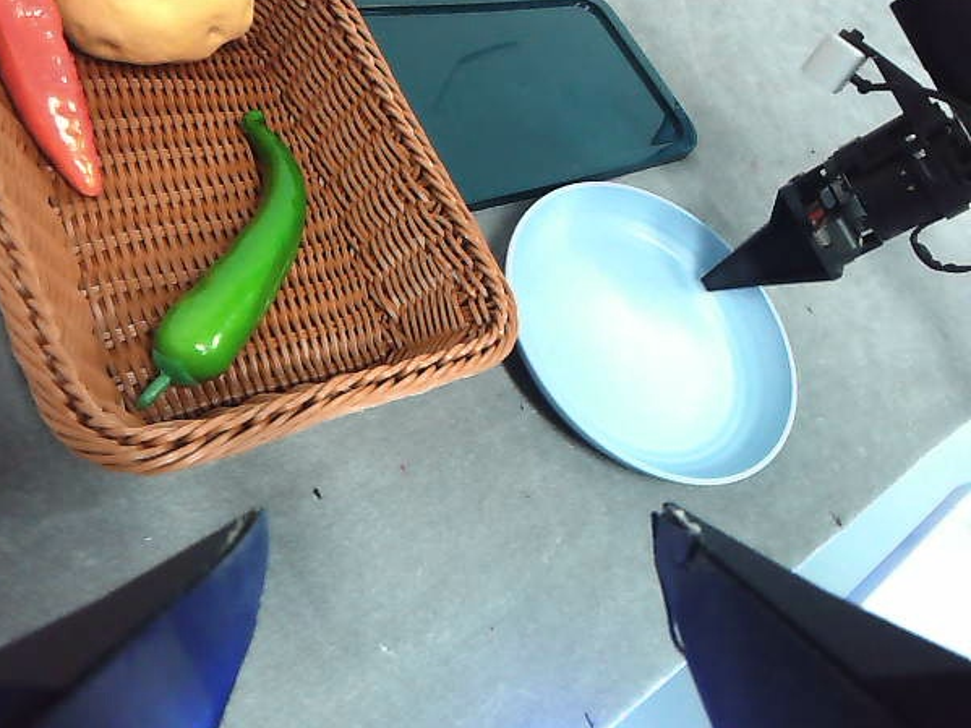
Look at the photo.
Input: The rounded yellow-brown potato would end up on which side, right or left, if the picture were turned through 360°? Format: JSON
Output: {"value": "left"}
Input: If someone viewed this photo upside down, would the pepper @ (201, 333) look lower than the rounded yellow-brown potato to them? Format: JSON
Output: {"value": "no"}
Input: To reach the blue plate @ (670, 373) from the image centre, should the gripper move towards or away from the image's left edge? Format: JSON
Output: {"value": "away from"}
